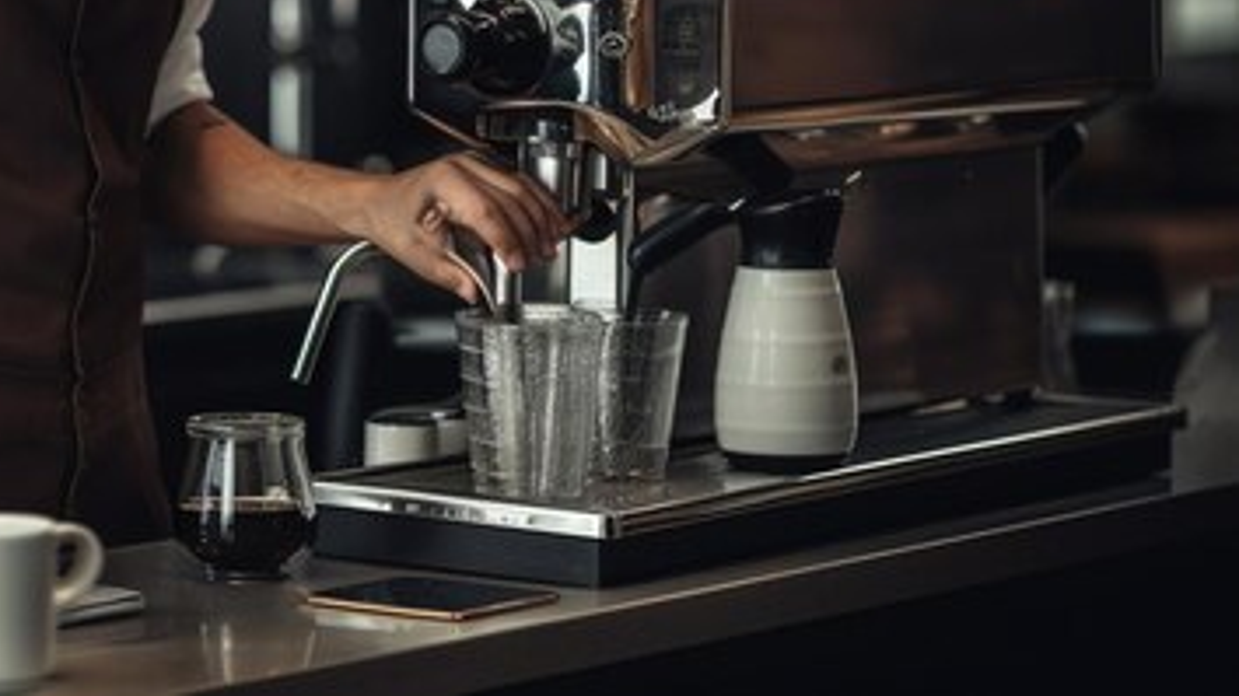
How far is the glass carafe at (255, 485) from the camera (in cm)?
263.7
